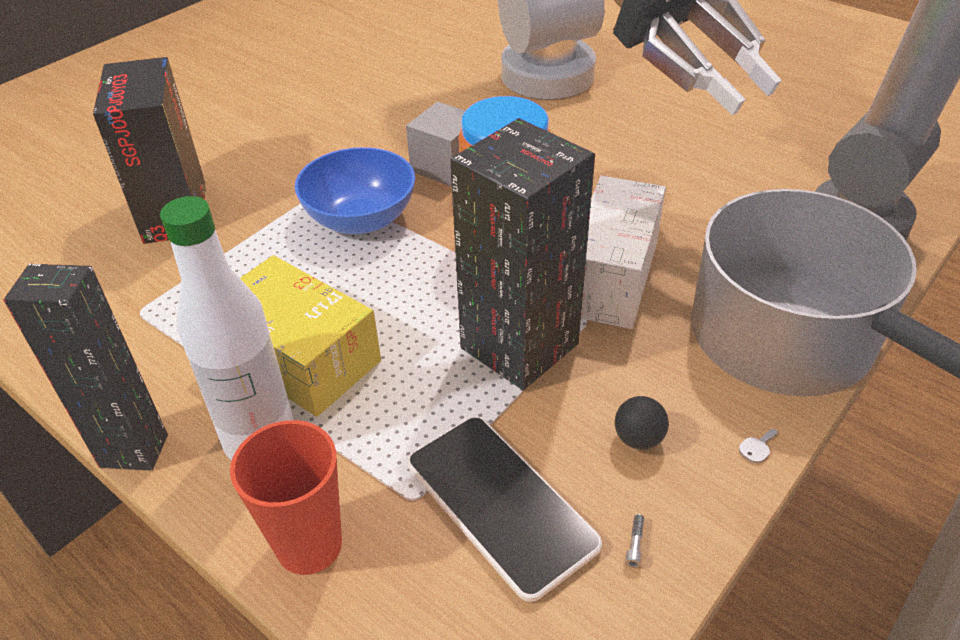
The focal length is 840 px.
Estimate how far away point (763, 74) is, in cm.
74.2
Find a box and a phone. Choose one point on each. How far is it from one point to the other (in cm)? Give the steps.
Box: pixel (521, 248), depth ≈ 61.3 cm
Phone: pixel (505, 508), depth ≈ 62.6 cm
Gap in the image plane ≈ 19.4 cm
Depth gap = 62.6 − 61.3 = 1.3 cm
Total distance = √(gap in the image plane² + depth gap²) = √(19.4² + 1.3²) = 19.4 cm
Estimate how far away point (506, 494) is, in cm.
63.5
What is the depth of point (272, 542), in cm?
57.0
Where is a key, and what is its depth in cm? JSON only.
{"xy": [756, 447], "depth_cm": 67.1}
